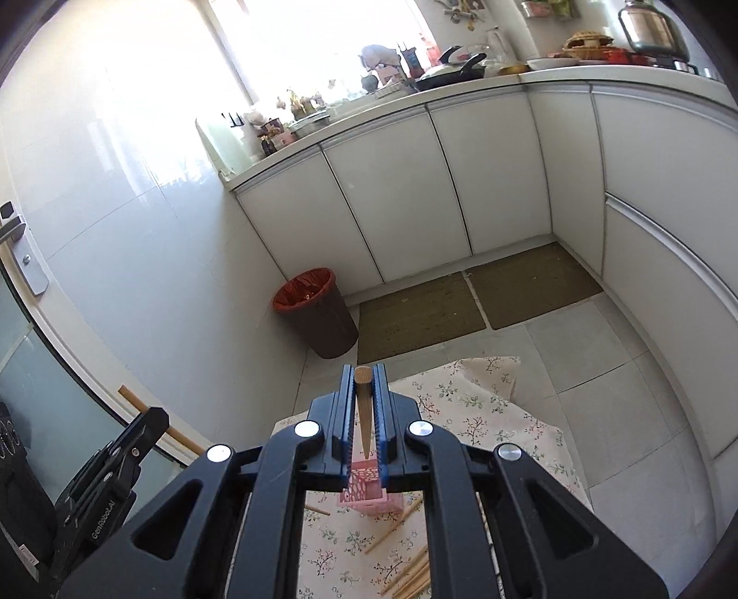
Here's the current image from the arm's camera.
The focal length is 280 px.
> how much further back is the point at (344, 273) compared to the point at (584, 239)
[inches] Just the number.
17.7
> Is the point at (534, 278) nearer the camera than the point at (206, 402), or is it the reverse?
point at (206, 402)
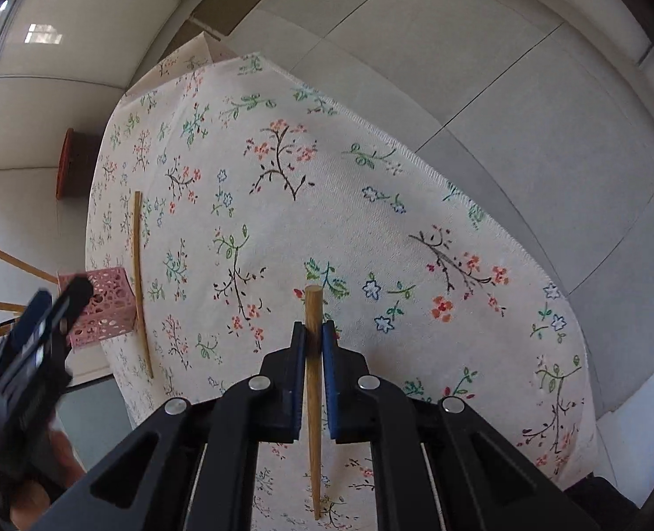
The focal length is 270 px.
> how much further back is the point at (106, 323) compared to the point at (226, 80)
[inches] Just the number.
3.0
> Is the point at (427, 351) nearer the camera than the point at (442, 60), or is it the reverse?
point at (427, 351)
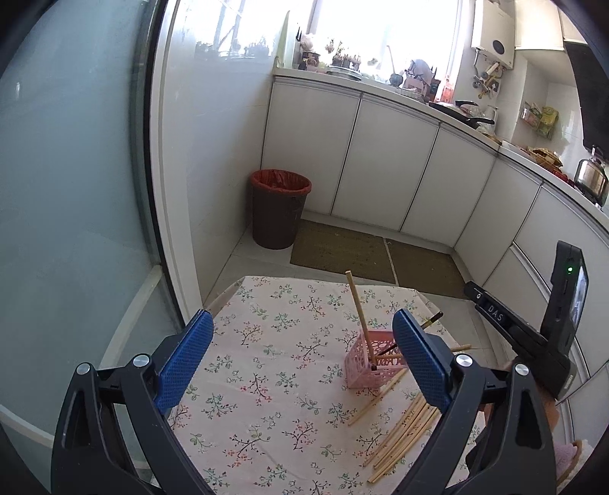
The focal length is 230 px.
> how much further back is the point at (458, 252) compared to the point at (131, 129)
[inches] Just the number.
41.4
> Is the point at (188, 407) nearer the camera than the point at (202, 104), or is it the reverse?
point at (188, 407)
